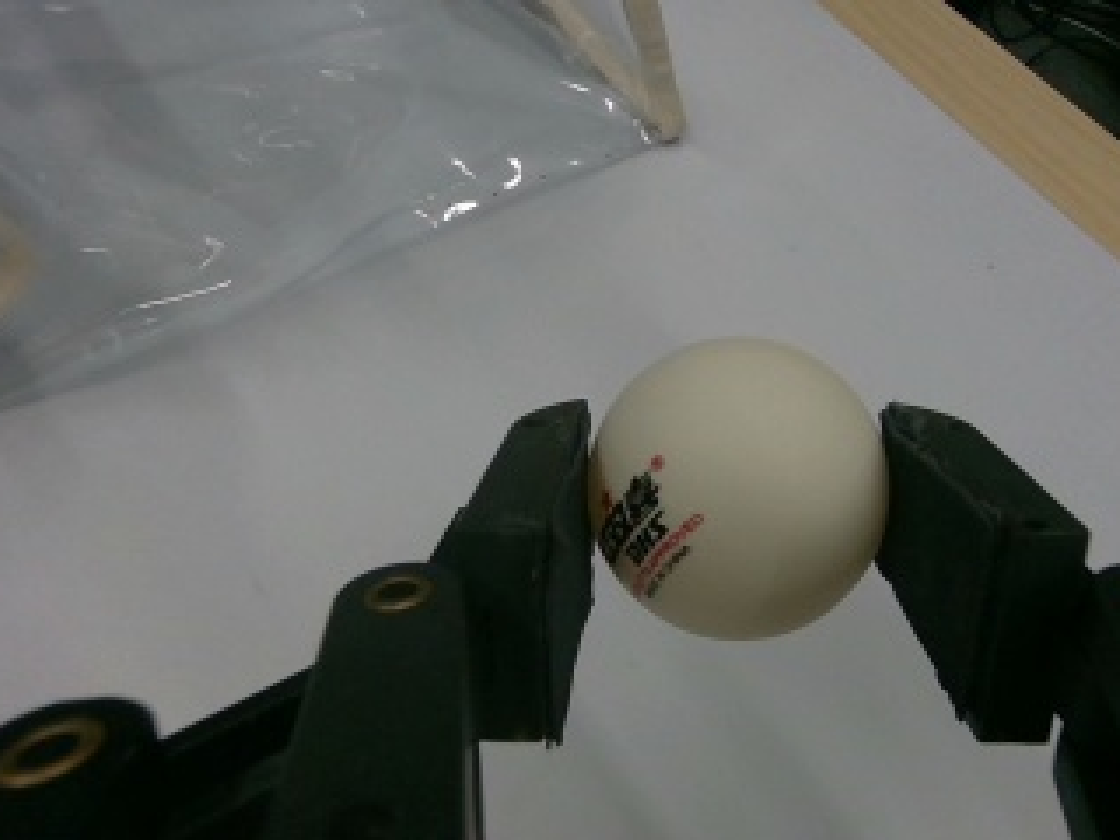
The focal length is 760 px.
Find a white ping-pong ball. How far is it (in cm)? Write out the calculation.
Position in the image: (740, 463)
Edges: (589, 490), (887, 490)
Apparent span = 887 − 589 = 298 px
Physical span ≈ 3.4 cm
Depth = focal length × physical span / apparent span = 760 × 3.4 / 298 = 8.7 cm
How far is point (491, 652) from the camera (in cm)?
7.2
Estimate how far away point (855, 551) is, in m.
0.084
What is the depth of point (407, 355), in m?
0.217
